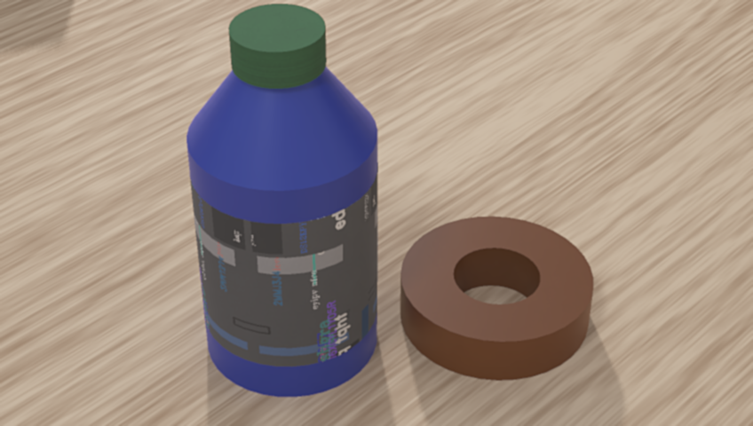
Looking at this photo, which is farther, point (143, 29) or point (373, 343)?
point (143, 29)

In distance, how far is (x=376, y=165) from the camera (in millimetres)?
436

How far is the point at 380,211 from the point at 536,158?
0.078 metres

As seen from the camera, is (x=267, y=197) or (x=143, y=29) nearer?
(x=267, y=197)

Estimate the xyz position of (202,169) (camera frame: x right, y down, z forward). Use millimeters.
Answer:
(-55, -14, 417)

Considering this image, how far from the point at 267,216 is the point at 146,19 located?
290 millimetres

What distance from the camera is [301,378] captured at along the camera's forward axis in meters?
0.459

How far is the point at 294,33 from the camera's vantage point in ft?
1.331

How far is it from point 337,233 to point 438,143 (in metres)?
0.170

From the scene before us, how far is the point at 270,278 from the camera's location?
0.430 metres

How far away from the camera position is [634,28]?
0.668 meters

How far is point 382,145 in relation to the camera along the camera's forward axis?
0.586 m

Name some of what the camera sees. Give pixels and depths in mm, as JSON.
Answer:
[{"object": "bottle", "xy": [285, 211], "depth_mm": 413}]

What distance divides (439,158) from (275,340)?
159mm

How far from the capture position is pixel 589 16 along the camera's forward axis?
67.7cm

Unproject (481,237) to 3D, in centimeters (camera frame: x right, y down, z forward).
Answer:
(4.0, 0.9, 50.4)

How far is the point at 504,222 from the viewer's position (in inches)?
20.15

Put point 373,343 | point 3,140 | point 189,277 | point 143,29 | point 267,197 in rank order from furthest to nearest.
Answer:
point 143,29
point 3,140
point 189,277
point 373,343
point 267,197
